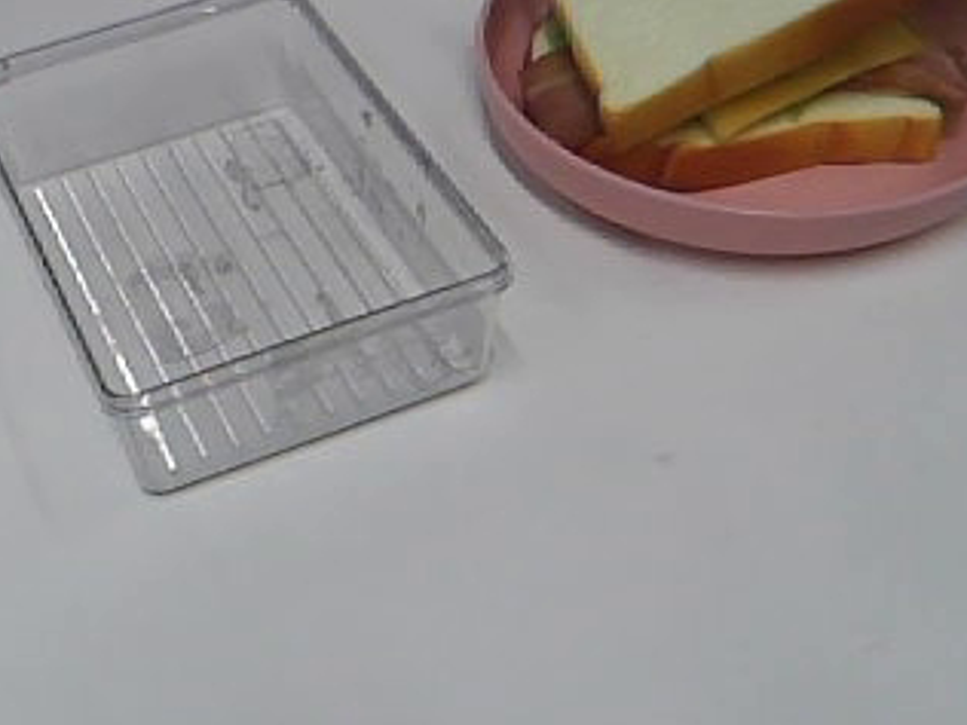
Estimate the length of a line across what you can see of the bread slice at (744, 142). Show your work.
True size ≈ 11.8 cm
Opposite edges: (604, 161), (940, 117)
Size in the image = √((940 - 604)² + (161 - 117)²) = 339 px
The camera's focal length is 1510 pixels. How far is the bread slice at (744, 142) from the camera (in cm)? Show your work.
Distance from the camera = focal length × true size / size in the image = 1510 × 11.8 / 339 = 52.6 cm
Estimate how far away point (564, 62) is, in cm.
55.6
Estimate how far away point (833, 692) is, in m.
0.41
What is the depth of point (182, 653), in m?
0.43
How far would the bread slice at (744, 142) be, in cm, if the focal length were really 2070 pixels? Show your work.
Distance from the camera = focal length × true size / size in the image = 2070 × 11.8 / 339 = 72.1 cm
